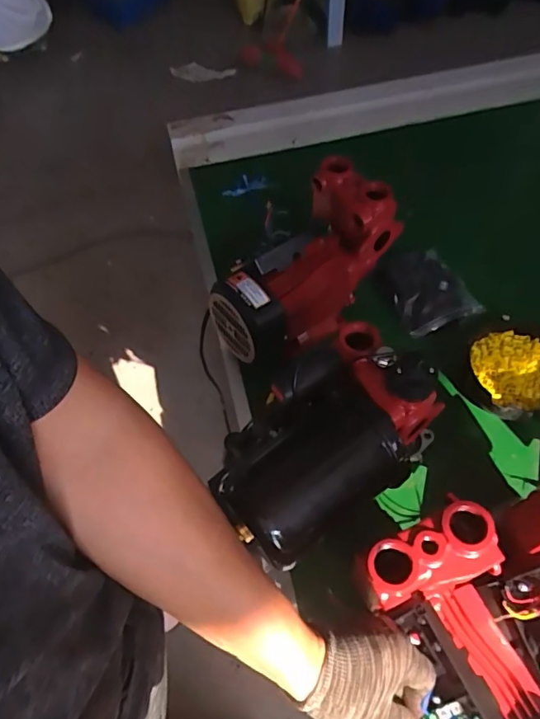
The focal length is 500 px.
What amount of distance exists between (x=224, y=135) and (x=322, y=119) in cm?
20.4

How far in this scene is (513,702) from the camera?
404mm

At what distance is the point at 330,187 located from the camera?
66.3cm

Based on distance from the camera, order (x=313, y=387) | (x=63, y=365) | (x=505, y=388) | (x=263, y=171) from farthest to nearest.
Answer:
(x=263, y=171)
(x=505, y=388)
(x=313, y=387)
(x=63, y=365)

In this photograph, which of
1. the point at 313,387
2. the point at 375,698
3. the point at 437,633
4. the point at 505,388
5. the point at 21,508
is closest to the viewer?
the point at 21,508

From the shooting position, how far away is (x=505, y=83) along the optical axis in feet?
3.32

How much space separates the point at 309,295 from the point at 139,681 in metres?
0.49

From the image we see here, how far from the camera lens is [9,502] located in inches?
9.47

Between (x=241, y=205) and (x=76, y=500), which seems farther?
(x=241, y=205)

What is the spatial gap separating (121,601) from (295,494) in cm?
15.7

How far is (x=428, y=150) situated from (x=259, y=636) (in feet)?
3.40

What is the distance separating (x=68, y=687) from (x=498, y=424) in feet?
1.91

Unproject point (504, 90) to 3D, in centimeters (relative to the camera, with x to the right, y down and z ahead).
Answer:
(46.5, -53.2, 101.2)

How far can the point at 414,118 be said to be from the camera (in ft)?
3.47

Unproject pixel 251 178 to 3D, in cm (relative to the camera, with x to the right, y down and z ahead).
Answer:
(-3.3, -32.9, 93.4)

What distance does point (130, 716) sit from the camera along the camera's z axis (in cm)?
36.5

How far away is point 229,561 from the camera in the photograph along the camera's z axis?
34.5cm

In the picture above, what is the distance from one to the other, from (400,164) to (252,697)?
4.092ft

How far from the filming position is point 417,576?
15.10 inches

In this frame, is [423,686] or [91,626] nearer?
[91,626]

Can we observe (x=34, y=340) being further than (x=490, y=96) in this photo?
No

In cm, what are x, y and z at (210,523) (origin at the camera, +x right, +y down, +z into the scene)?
(-4.2, 11.6, 34.3)

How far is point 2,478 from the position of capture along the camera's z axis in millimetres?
234
